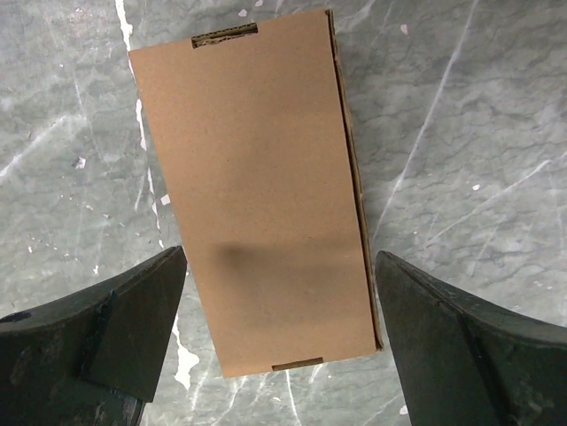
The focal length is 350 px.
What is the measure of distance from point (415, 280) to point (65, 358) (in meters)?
0.096

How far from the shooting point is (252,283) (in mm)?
186

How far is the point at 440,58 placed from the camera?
0.664 ft

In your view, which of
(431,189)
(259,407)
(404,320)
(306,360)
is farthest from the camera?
(259,407)

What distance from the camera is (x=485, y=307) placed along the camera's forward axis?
0.088 meters

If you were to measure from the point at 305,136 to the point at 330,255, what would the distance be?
0.062m

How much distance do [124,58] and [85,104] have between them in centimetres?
3.8

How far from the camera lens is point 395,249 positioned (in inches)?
9.29

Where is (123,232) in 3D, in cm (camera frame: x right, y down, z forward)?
(-10.8, 1.2, 23.4)

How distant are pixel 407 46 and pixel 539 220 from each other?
0.145 meters

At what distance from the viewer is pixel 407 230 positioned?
232 millimetres

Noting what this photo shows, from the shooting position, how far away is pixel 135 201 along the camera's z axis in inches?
8.98

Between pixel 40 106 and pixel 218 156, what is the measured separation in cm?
13.3

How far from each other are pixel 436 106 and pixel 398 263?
0.422ft

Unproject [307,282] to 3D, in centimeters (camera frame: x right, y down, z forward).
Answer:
(1.3, 3.6, 18.5)

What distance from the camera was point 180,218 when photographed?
177 mm

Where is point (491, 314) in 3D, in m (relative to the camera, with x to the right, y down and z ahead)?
(0.050, 0.024, 0.083)

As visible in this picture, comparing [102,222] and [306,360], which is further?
[102,222]

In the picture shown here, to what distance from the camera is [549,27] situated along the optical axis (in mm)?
198

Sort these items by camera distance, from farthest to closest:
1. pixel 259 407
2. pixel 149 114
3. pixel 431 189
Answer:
pixel 259 407
pixel 431 189
pixel 149 114

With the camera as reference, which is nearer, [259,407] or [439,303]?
[439,303]

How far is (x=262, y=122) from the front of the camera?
0.163m

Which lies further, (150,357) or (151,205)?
(151,205)
